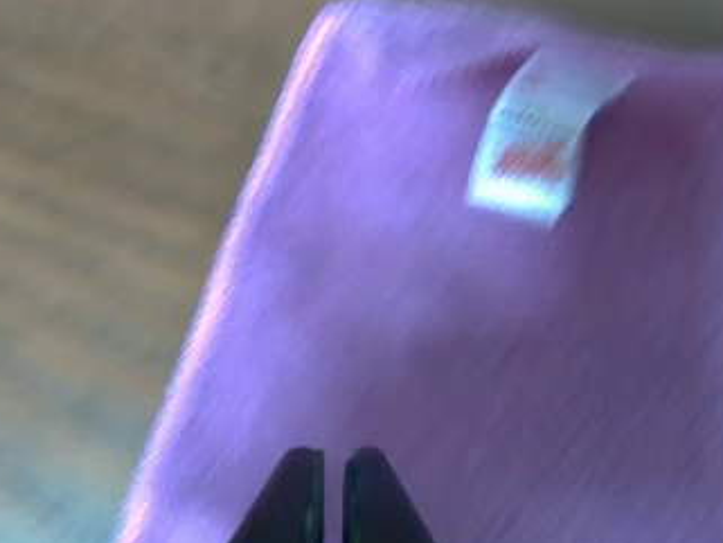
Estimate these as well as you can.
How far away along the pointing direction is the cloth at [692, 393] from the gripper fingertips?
4.8 cm.
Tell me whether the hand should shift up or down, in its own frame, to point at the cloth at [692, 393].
Down.
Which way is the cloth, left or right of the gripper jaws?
Right.
